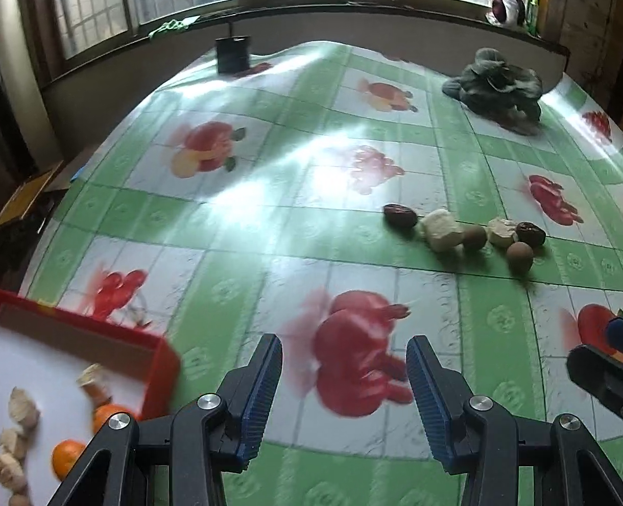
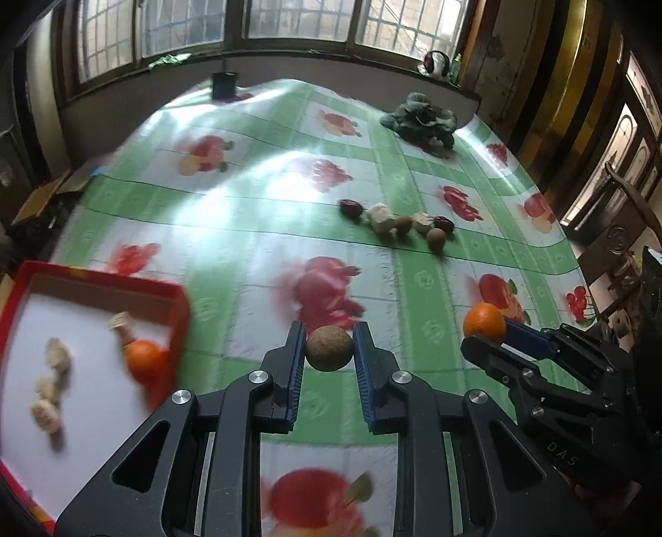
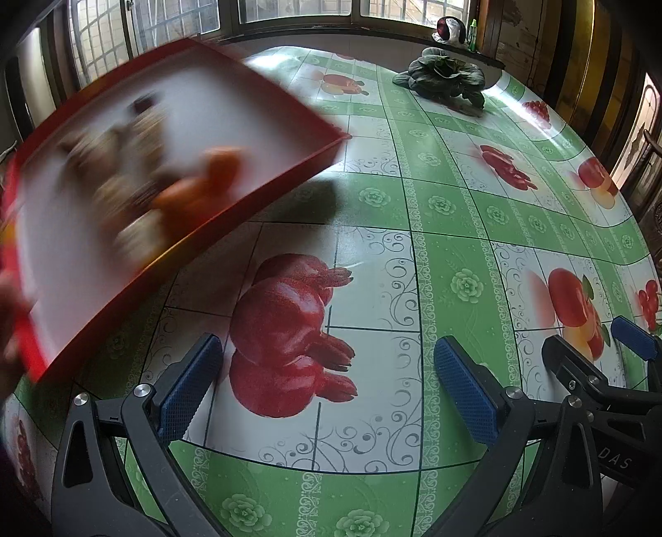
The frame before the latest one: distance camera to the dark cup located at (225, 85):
0.380 m
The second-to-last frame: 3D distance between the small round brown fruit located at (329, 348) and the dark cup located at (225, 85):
0.529 m
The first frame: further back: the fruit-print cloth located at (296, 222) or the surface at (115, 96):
the surface at (115, 96)
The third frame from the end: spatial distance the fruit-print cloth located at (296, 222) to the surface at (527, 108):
0.471 m
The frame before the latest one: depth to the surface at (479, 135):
0.512 m
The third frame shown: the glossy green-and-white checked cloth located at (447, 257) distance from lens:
0.146 m
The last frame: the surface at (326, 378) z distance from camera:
0.106 m
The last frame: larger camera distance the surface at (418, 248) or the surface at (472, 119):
the surface at (472, 119)
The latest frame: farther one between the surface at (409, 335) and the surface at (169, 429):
the surface at (409, 335)
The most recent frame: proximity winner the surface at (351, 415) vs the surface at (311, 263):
the surface at (351, 415)
